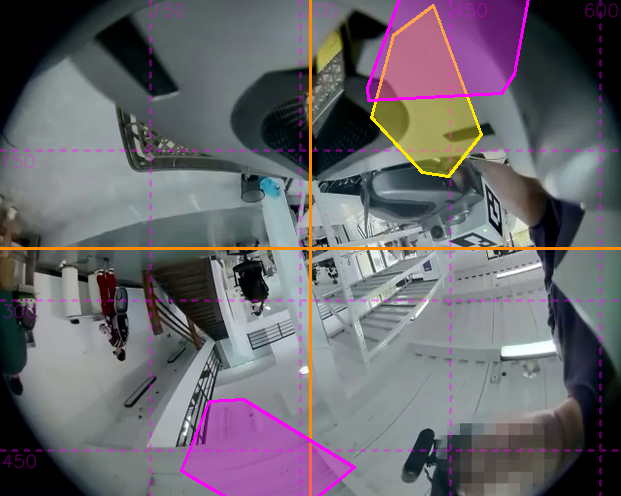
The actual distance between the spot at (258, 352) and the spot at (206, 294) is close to 4.96 metres.
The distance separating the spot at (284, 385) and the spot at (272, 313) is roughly 3.04 metres.
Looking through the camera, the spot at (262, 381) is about 4.62 metres away.
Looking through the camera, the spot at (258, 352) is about 6.16 metres away.
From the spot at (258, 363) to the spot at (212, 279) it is 6.29 metres.
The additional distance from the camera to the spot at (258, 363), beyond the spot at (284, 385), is 1.86 metres.
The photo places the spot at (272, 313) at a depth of 6.28 metres.
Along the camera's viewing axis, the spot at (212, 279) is 2.53 metres out.
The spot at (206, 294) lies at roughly 3.13 metres from the camera.
